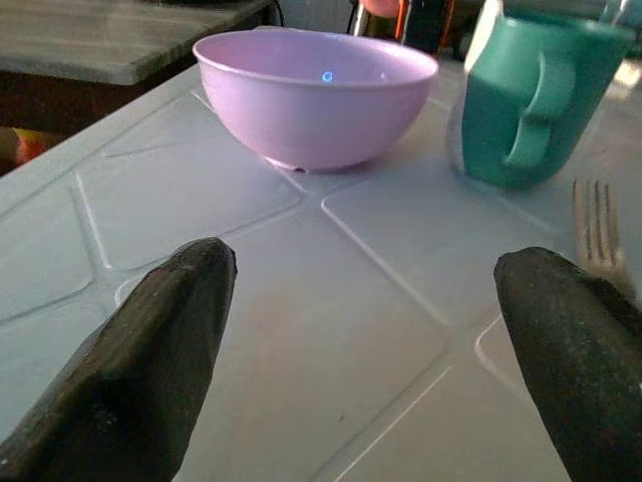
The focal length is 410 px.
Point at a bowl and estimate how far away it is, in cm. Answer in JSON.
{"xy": [317, 100], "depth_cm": 19.4}
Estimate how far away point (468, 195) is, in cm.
24.1
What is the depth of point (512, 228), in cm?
21.6
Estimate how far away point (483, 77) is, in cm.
23.3
